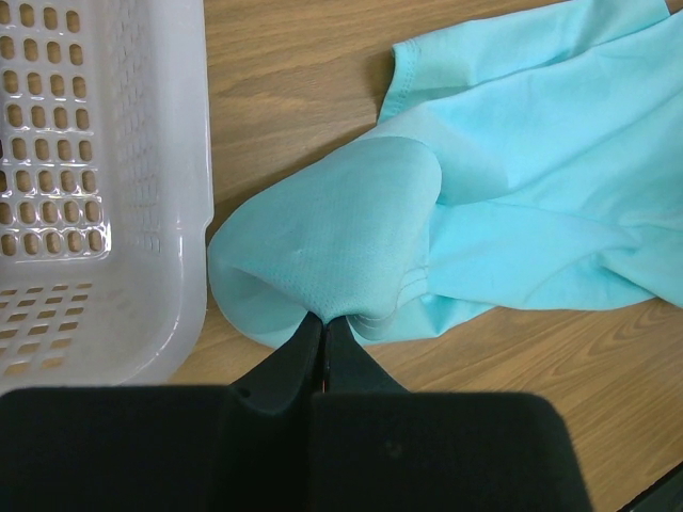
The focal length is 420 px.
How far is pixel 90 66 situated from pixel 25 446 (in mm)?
242

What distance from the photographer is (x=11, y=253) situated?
20.9 centimetres

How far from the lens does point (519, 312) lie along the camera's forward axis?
0.346 metres

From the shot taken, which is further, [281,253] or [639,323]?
[639,323]

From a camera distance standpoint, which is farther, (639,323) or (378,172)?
(639,323)

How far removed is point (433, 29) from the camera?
28.9 centimetres

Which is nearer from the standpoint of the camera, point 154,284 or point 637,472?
point 154,284

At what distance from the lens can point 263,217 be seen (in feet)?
0.650

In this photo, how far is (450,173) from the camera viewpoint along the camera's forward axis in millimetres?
273

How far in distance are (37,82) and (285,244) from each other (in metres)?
0.157

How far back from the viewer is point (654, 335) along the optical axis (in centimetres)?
41.9

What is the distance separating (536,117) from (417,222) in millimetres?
181

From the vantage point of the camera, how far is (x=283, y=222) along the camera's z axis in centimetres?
18.6

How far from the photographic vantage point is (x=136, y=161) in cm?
17.9

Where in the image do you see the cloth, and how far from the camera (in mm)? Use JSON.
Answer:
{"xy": [352, 235], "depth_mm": 165}

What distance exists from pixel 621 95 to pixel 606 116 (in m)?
0.023

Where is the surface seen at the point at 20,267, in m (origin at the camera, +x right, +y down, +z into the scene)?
(-0.165, 0.003, 0.210)

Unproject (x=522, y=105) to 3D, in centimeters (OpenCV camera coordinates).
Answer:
(12.7, -11.2, 29.7)
